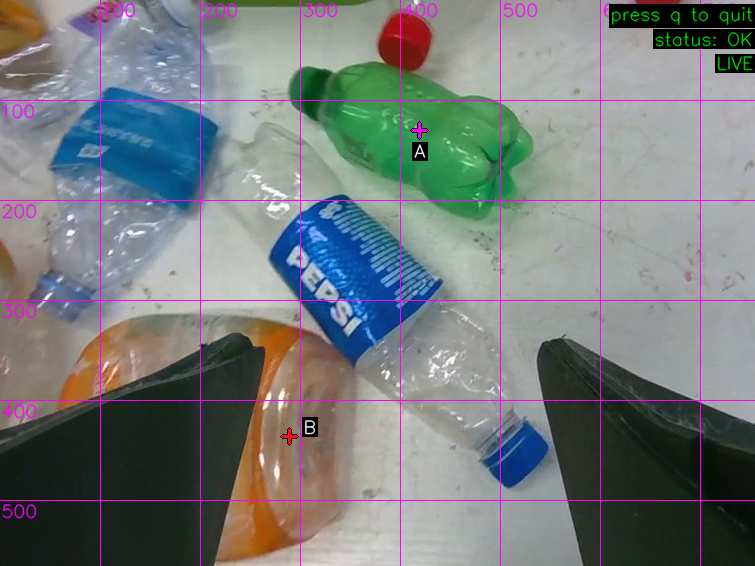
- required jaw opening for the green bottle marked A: 0.056 m
